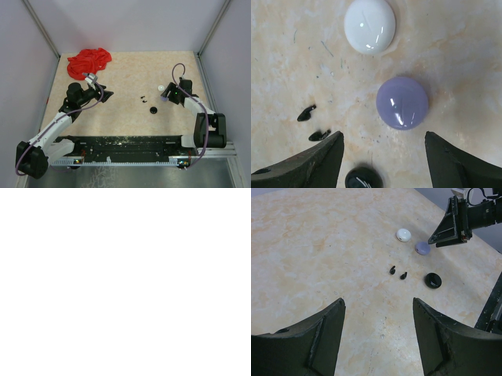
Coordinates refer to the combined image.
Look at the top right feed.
**Question:** Please find the distance between the black case @ 363,185 and the gripper's fingertips.
**Answer:** 100 millimeters.

**Question:** Distance from the jaw tips to the white case @ 370,24 along the approach axis?
**Answer:** 77 millimeters.

**Question:** am i left of the round lavender case @ 402,102
(Y/N)
**Answer:** Y.

**Question:** What's the distance from my viewpoint to the round lavender case @ 402,102?
**Answer:** 164 millimeters.

